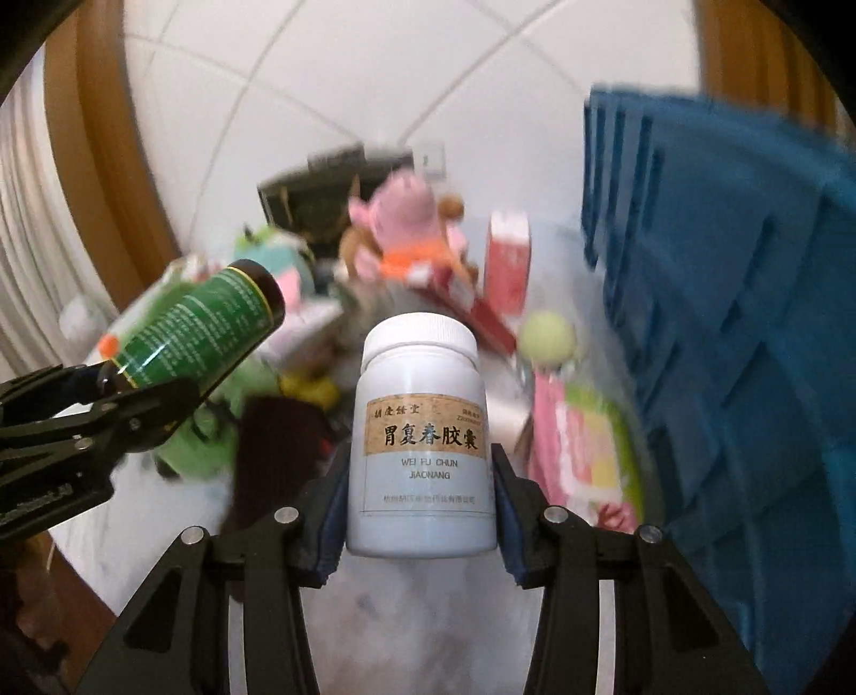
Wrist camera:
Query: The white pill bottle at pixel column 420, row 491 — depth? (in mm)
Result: 83 mm
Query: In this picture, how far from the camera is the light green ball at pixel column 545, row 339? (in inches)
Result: 12.5 in
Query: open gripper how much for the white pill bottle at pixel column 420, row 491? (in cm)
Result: 4.3 cm
